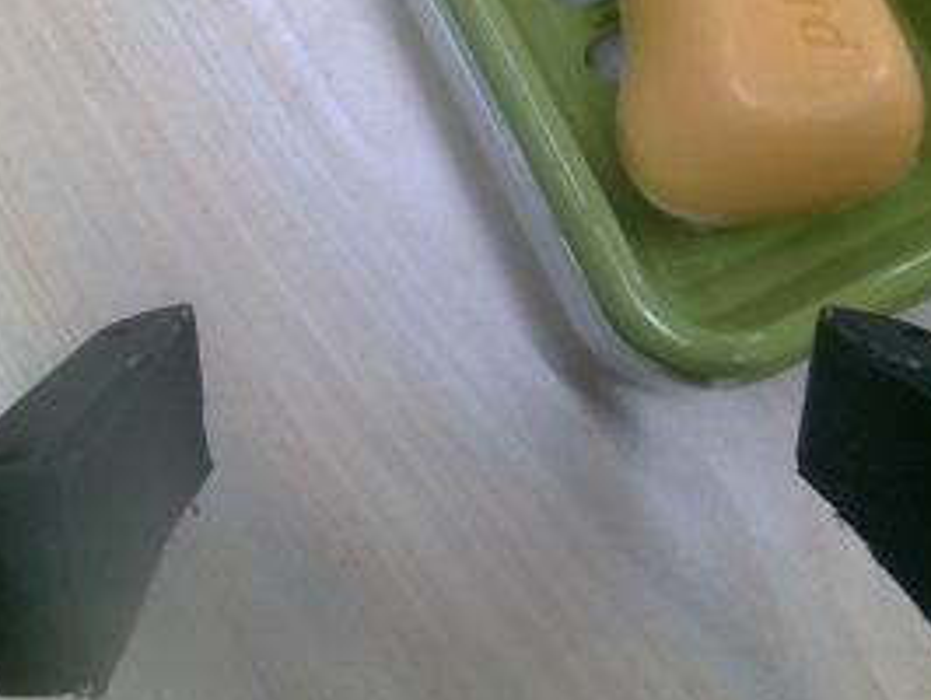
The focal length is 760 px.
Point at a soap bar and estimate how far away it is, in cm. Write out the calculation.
Position in the image: (771, 92)
Edge pixels: (623, 59), (887, 9)
Apparent size = √((887 − 623)² + (59 − 9)²) = 269 px
True size ≈ 4.1 cm
Distance = focal length × true size / apparent size = 760 × 4.1 / 269 = 11.6 cm
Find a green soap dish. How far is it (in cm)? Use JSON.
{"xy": [694, 316], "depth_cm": 12.5}
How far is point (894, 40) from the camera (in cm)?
11.8
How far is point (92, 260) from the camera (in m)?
0.153
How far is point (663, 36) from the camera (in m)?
0.122
